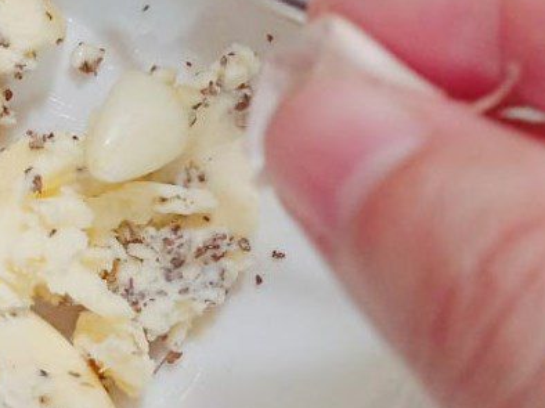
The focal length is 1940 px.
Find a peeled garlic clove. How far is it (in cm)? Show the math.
Location: (136, 129)
Edge pixels: (98, 180), (169, 86)
Apparent size = √((169 - 98)² + (180 - 86)²) = 118 px
Actual size ≈ 1.9 cm
Distance = focal length × actual size / apparent size = 1940 × 1.9 / 118 = 31.2 cm
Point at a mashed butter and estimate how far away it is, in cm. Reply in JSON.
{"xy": [21, 192], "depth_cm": 31.7}
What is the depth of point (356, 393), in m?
0.302
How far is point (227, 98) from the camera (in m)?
0.325
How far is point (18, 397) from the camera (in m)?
0.305
